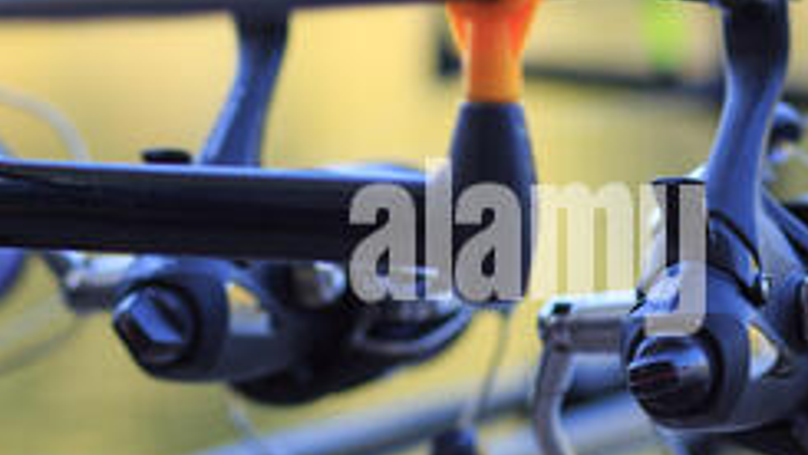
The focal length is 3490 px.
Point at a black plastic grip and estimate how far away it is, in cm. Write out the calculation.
Location: (476, 212)
Edges: (489, 304), (493, 103)
Span in pixels = √((493 - 489)² + (304 - 103)²) = 201 px
Real span ≈ 5.3 cm
Depth = focal length × real span / span in pixels = 3490 × 5.3 / 201 = 92.0 cm
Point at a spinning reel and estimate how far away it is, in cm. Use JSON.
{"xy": [760, 314], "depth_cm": 99.3}
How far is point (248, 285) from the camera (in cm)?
109.6
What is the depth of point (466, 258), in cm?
92.7
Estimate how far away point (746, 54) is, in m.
1.01
